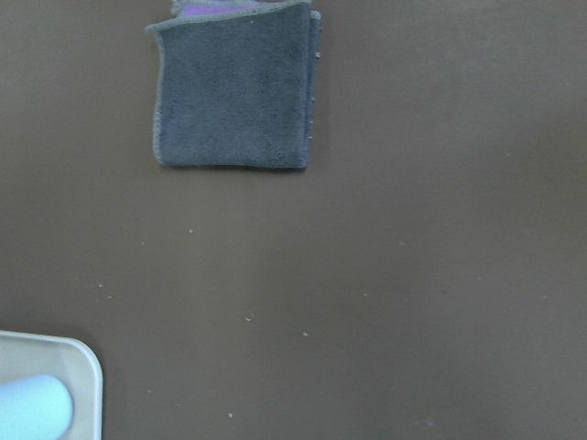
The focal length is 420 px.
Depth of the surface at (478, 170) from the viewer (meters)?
0.294 m
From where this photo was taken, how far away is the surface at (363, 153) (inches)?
12.3 in
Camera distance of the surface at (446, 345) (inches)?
11.7 in
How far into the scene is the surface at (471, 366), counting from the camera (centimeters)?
29.3 cm
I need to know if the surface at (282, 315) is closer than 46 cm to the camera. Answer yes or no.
Yes
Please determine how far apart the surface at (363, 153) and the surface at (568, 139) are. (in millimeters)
134 mm
